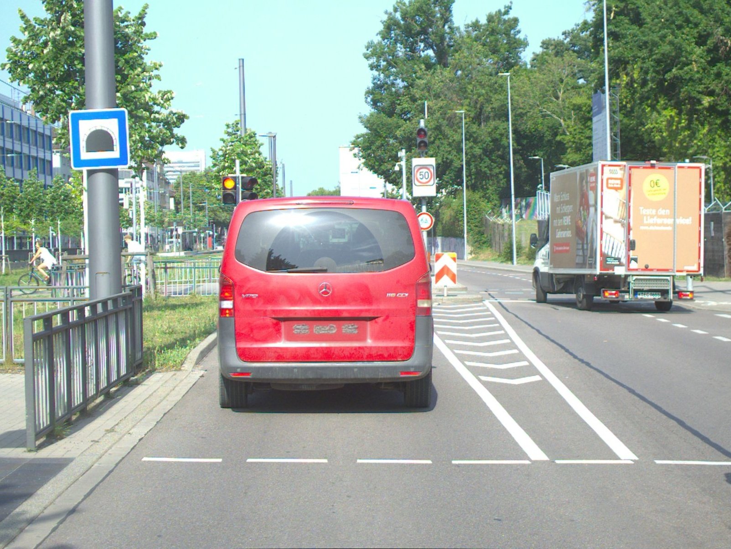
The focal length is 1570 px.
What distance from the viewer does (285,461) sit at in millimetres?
10722

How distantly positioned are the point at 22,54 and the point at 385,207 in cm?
1488

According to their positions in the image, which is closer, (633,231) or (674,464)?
(674,464)

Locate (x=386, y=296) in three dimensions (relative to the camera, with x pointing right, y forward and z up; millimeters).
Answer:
(169, 12711, -174)

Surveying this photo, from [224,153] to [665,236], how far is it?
88.6 feet

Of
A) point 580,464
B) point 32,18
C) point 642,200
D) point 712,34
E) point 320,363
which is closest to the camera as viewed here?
point 580,464

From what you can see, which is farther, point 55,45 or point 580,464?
point 55,45

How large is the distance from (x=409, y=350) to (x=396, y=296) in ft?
1.48

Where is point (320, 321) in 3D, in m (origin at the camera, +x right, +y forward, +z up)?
(-0.37, 12.69, -0.38)

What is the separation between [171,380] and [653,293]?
16752 mm

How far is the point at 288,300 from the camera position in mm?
12725

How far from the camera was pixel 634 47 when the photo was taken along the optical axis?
67.5m

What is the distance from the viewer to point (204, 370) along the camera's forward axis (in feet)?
58.4

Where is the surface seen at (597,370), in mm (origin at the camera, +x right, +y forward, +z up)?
(2622, 17707, -1078)

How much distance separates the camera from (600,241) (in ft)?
105

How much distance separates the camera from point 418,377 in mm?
12739

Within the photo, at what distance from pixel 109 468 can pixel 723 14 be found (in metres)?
57.0

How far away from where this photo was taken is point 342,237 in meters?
12.8

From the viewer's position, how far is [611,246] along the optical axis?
3089 cm

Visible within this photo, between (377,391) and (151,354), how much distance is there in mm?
4634

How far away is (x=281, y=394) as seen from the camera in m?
13.5

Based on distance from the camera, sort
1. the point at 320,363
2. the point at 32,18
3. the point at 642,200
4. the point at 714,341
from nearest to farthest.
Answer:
the point at 320,363 → the point at 714,341 → the point at 32,18 → the point at 642,200
